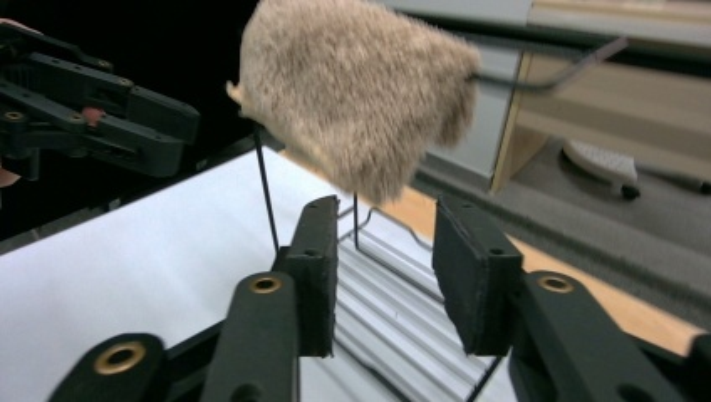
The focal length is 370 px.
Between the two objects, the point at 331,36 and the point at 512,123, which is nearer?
the point at 331,36

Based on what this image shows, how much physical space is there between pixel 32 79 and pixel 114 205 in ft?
5.096

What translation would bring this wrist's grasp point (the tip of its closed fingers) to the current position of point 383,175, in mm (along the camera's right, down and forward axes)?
(3, -17, 42)

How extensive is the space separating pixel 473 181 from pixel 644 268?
0.666 meters

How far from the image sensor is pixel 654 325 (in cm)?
36.6

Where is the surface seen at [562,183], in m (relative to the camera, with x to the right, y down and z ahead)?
(0.920, -0.077, 1.606)

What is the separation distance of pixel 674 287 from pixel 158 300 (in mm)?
1453

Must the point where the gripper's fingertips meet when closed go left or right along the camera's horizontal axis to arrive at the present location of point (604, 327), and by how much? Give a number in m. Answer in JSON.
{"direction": "right", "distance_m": 0.030}

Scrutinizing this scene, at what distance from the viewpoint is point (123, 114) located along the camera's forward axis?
22.2 centimetres

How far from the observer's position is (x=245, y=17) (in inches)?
54.29

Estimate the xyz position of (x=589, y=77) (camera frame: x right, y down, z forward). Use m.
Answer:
(0.746, -0.391, 1.150)

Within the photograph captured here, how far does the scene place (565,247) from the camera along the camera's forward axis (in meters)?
1.304

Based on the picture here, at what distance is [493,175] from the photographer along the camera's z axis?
1515 mm

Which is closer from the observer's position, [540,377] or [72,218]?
[540,377]

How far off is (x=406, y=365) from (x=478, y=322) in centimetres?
27.7

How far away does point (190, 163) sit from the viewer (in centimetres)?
154.2

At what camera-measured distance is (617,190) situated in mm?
1554

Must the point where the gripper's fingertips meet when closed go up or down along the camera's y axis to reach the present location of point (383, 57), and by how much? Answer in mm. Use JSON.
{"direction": "up", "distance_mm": 64}

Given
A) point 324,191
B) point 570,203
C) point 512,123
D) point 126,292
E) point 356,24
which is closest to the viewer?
point 356,24

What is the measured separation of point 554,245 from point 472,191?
0.391m

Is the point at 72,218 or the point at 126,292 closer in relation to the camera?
the point at 126,292

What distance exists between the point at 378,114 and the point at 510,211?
1459 mm

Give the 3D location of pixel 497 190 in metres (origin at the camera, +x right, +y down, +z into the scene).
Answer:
(0.613, -0.046, 1.568)

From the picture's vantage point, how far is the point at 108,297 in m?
0.385

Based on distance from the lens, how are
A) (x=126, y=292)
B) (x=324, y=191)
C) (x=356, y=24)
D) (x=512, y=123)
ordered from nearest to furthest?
(x=356, y=24)
(x=126, y=292)
(x=324, y=191)
(x=512, y=123)

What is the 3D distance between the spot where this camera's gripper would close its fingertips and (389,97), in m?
0.059

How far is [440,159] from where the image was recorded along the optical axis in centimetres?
164.9
